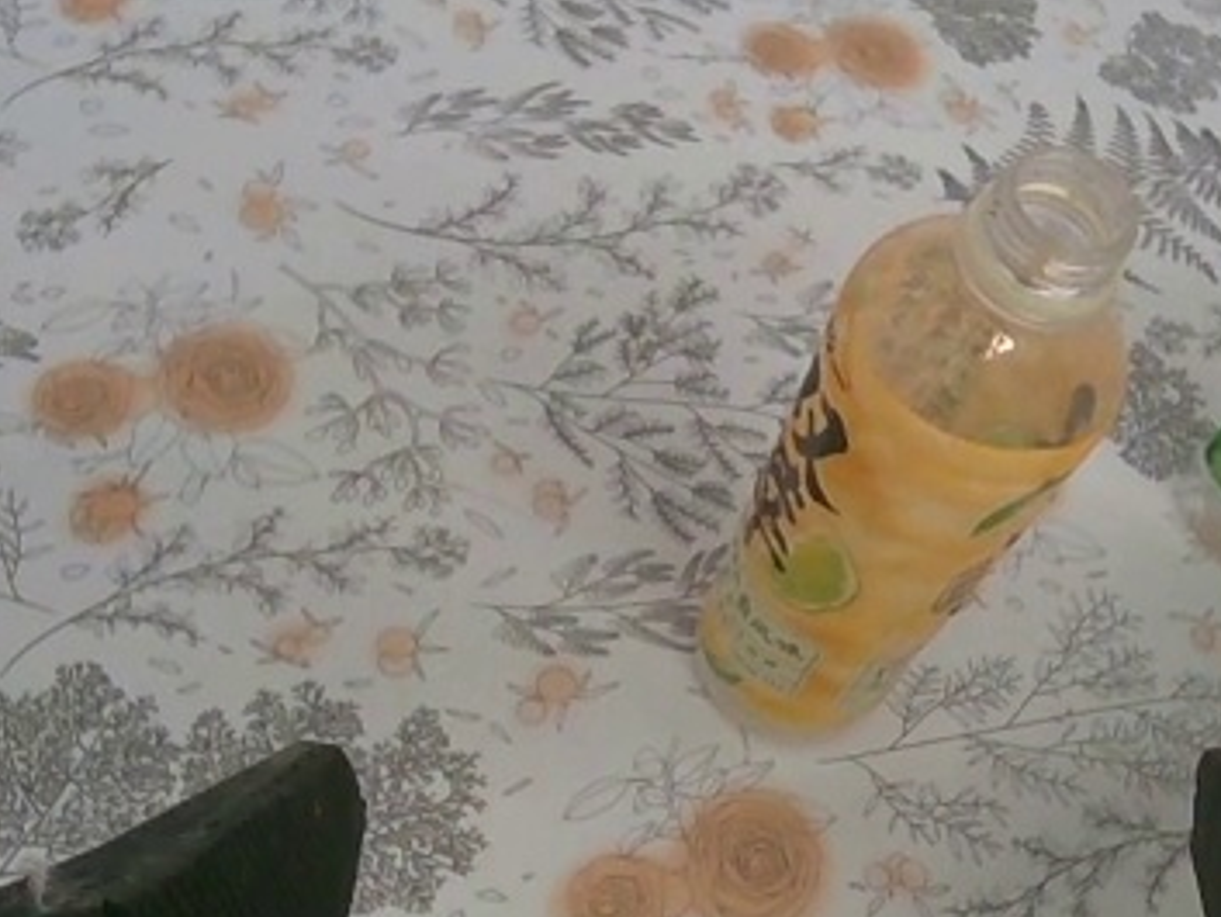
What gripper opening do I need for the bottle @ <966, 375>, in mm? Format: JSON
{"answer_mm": 57}

